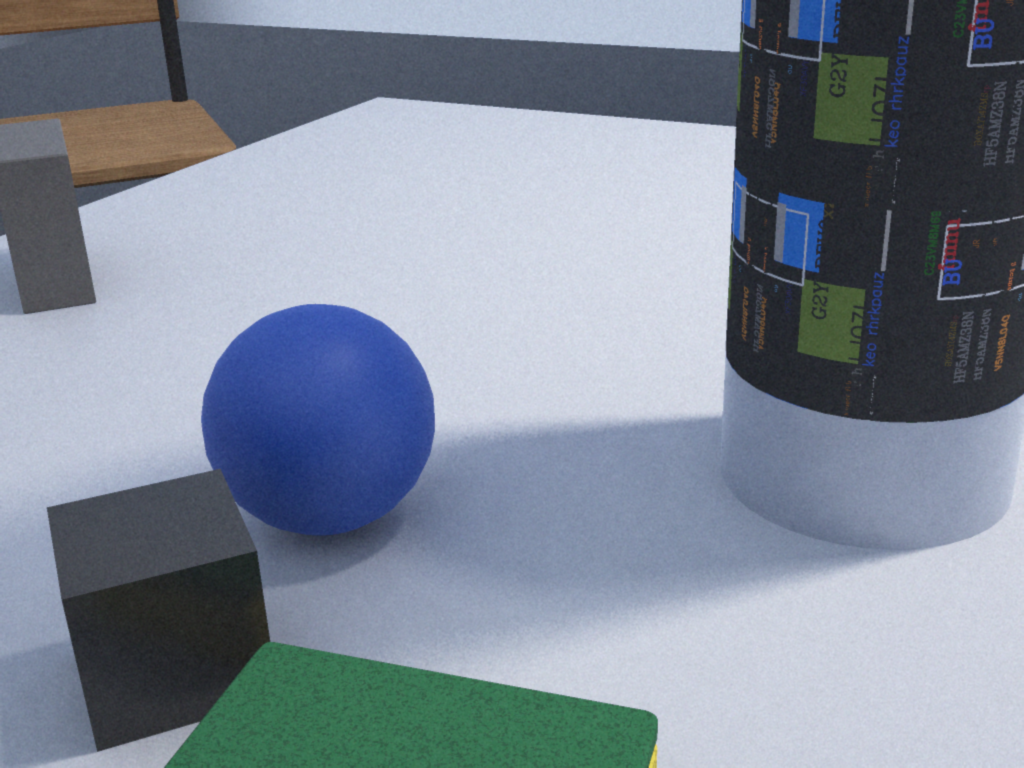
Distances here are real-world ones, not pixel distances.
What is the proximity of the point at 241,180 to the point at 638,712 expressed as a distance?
536 millimetres

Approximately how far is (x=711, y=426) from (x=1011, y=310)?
0.118 meters

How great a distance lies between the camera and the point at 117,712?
0.271m

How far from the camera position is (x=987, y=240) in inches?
11.76

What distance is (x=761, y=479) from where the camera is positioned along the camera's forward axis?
34.9 centimetres

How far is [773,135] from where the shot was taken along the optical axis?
1.013 feet

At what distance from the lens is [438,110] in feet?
2.822

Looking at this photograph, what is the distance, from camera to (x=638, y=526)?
0.351 metres

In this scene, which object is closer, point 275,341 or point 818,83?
point 818,83

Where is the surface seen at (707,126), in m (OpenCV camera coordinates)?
(0.129, -0.170, 0.790)

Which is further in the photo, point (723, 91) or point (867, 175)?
point (723, 91)

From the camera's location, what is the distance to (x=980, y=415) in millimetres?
322

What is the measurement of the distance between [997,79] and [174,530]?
21.9cm

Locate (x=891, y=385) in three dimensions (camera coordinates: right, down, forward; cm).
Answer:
(10.0, 0.0, 31.5)

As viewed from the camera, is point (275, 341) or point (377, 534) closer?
point (275, 341)

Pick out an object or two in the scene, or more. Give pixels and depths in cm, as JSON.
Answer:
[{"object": "ball", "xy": [318, 419], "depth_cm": 31.4}]

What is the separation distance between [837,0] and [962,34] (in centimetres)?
2.9

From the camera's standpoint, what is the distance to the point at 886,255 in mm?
301
